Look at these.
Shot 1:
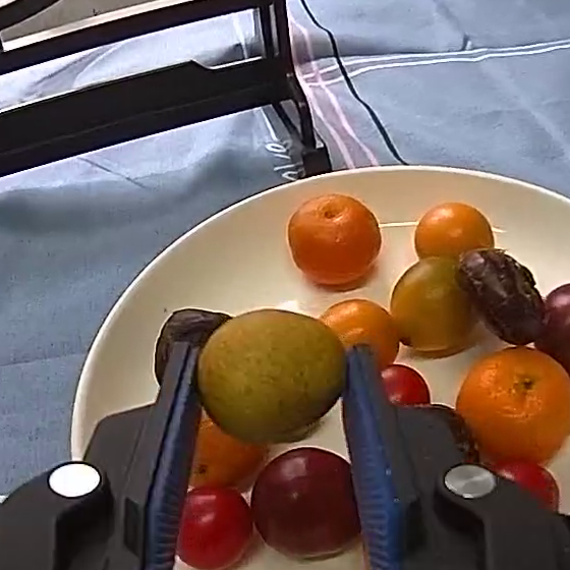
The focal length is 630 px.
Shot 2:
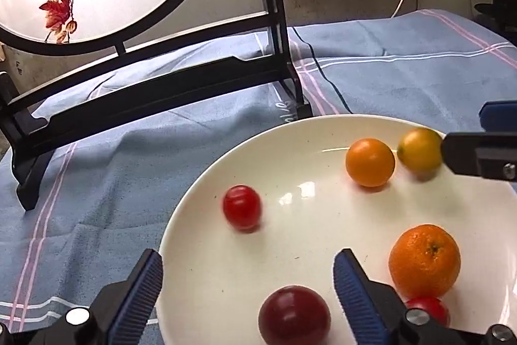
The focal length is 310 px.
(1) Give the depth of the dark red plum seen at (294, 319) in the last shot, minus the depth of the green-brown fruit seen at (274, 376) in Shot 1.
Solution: 35mm
